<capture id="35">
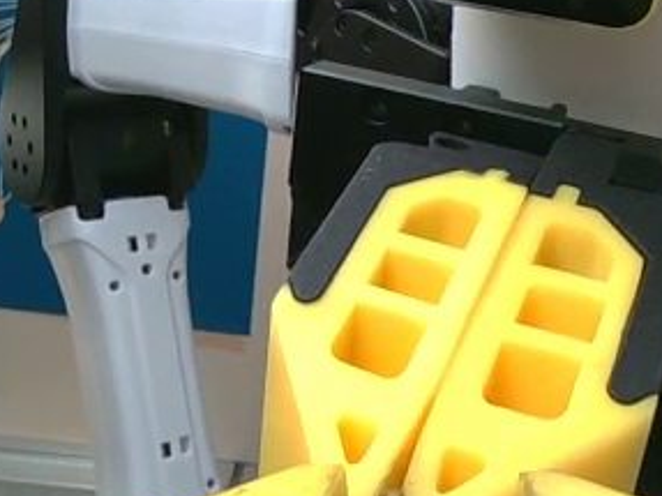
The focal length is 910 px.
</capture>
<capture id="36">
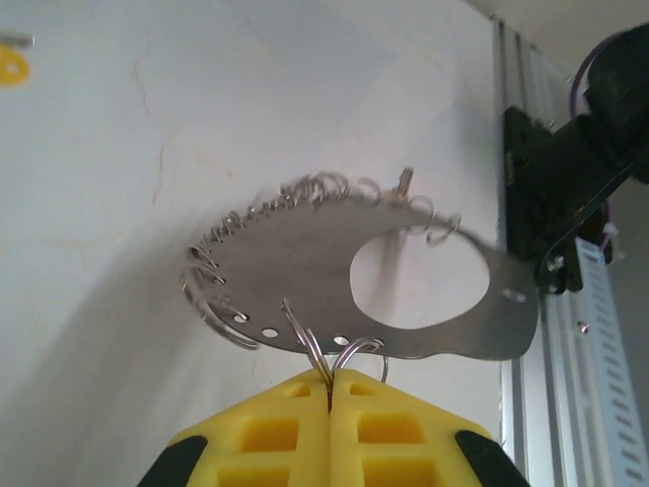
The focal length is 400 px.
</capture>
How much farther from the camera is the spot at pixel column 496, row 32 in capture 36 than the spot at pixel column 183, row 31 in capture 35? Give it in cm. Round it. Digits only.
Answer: 15
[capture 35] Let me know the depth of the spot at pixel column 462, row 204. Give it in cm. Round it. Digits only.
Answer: 13
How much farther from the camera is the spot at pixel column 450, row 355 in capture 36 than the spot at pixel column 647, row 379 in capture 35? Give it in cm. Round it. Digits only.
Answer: 12
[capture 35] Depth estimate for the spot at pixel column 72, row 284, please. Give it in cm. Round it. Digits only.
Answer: 46
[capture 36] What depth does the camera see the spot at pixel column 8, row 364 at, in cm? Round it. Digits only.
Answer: 14
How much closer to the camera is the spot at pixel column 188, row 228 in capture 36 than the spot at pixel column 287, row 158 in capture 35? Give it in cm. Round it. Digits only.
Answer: 54
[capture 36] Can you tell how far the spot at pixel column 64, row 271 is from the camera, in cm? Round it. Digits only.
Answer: 16
